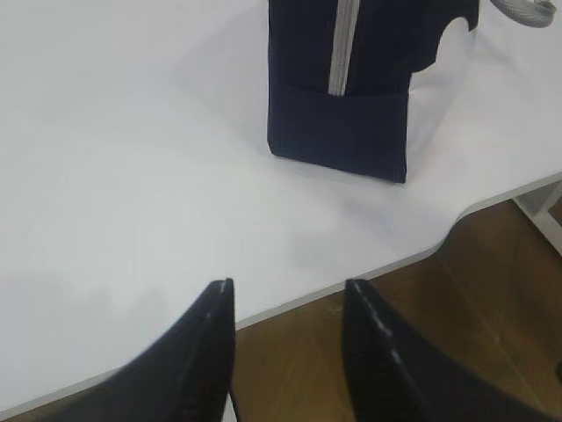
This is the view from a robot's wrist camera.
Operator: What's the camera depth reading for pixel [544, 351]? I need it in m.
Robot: about 1.103 metres
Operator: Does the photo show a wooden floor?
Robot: yes
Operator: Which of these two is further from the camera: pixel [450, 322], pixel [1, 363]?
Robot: pixel [450, 322]
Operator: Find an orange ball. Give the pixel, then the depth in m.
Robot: can't see any orange ball
